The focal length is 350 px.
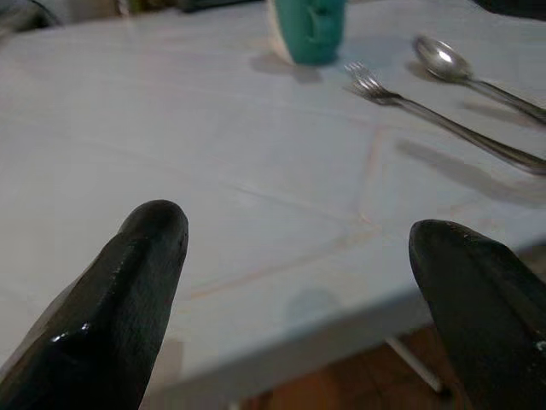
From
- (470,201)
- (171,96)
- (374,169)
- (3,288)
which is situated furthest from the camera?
(171,96)

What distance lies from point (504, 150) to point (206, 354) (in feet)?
0.670

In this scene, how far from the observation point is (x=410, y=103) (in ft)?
0.874

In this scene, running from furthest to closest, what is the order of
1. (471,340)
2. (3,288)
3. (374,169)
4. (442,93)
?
(442,93) > (374,169) > (3,288) > (471,340)

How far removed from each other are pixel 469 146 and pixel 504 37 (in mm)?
260

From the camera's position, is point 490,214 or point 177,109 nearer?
point 490,214

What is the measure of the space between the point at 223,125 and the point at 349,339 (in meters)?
0.184

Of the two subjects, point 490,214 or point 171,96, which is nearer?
point 490,214

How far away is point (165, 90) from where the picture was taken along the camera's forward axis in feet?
1.112

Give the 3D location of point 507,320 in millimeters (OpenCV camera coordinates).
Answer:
(41, 21, 62)

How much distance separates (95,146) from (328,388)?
791 mm

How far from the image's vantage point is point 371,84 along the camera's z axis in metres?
0.296

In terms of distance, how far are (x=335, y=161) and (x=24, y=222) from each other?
183 mm

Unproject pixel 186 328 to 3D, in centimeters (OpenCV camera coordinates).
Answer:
(-3.5, 4.9, 13.4)

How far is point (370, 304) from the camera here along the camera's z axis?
13.8cm

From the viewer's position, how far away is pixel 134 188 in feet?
0.691

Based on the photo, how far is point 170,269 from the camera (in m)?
0.087

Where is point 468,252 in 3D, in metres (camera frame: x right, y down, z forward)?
(0.042, 0.011, 0.075)

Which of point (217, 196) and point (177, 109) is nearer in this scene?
point (217, 196)

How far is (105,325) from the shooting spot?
0.189 feet

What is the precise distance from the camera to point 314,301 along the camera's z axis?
0.140 metres

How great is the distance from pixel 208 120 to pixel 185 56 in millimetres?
193

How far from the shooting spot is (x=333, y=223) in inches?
6.85
